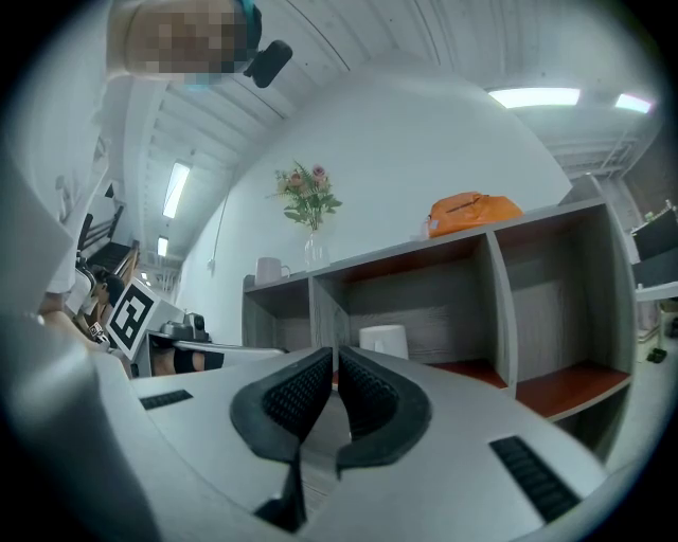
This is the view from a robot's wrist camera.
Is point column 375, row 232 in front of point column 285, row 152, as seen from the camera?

yes

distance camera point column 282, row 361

~7.7cm

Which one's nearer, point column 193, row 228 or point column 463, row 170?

point column 463, row 170

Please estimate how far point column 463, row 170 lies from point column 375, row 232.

~28.9cm

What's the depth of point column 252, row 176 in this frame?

~108.5cm

